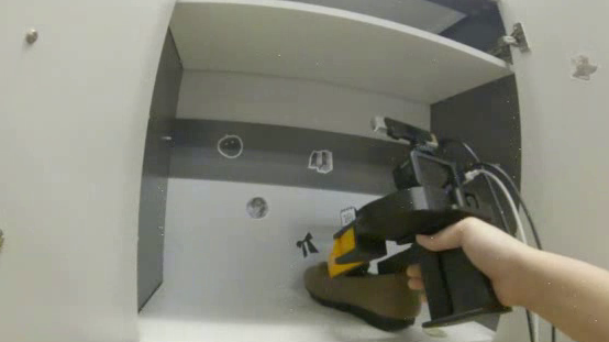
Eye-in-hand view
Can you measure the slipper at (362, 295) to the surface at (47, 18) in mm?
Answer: Around 450 millimetres
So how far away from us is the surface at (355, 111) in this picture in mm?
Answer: Around 630 millimetres
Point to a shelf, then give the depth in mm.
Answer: (241, 332), 352 millimetres
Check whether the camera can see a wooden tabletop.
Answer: No
